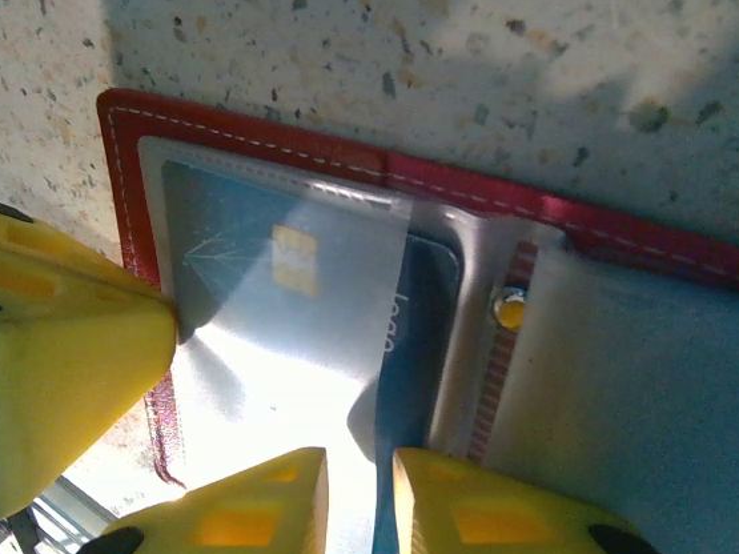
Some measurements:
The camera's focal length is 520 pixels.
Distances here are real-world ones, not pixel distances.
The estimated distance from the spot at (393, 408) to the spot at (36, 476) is 57 mm.
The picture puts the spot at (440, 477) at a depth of 77 mm.
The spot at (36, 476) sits 78 mm from the camera.
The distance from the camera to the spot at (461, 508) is 70 mm.
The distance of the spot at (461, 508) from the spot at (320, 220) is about 44 mm.
